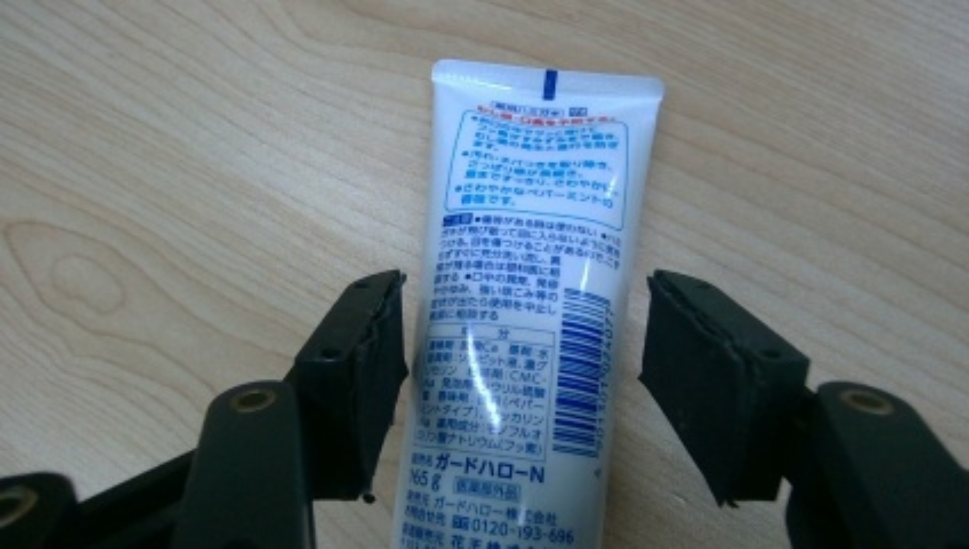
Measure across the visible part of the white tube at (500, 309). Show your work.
Real size ≈ 4.1 cm
Endpoints: (421, 303), (617, 320)
Size in pixels = √((617 − 421)² + (320 − 303)²) = 197 px
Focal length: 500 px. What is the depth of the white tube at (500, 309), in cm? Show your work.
Distance = focal length × real size / size in pixels = 500 × 4.1 / 197 = 10.4 cm
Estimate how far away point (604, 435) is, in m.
0.097
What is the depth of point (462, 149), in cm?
12.0
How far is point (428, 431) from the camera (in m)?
0.094
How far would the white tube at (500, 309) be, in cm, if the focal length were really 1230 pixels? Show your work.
Distance = focal length × real size / size in pixels = 1230 × 4.1 / 197 = 25.6 cm
